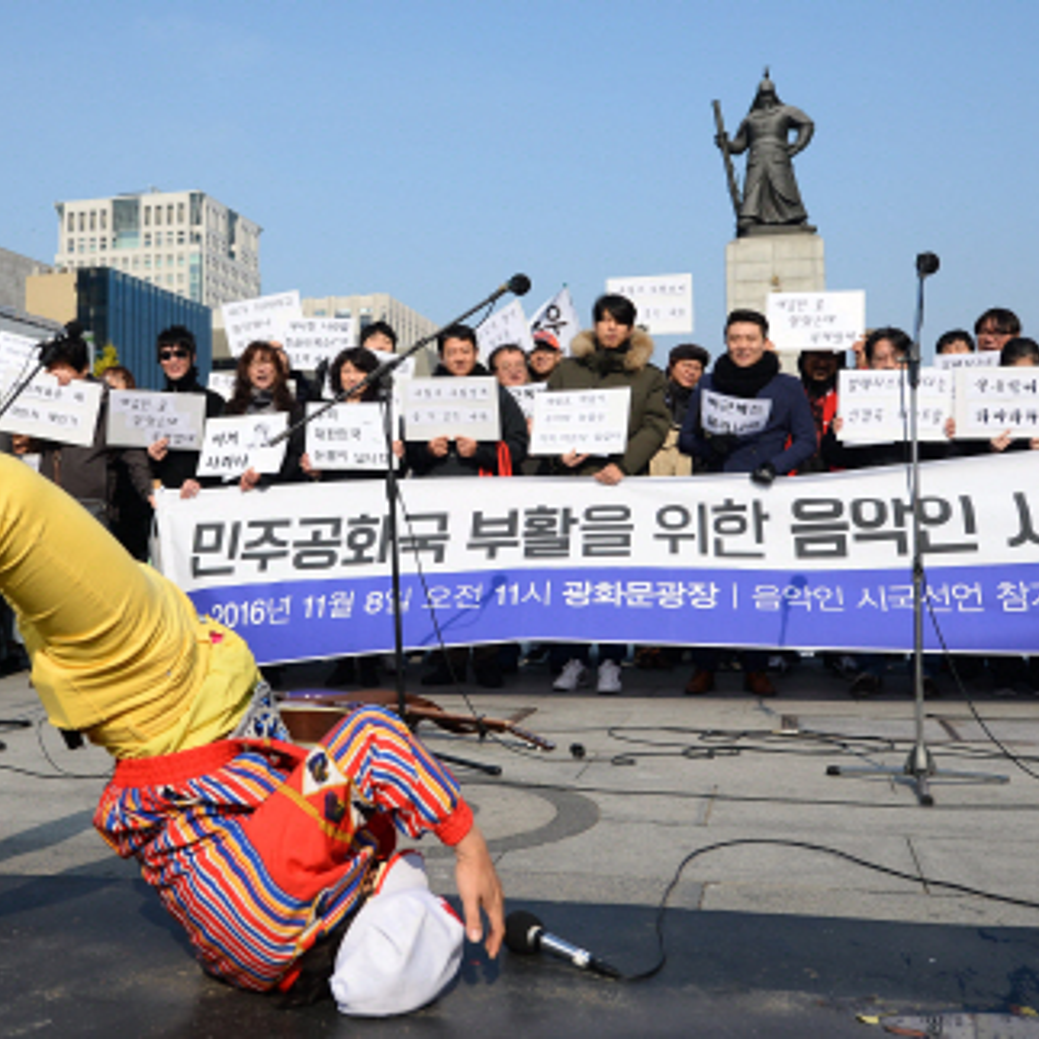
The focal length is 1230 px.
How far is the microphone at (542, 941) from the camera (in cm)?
281.6
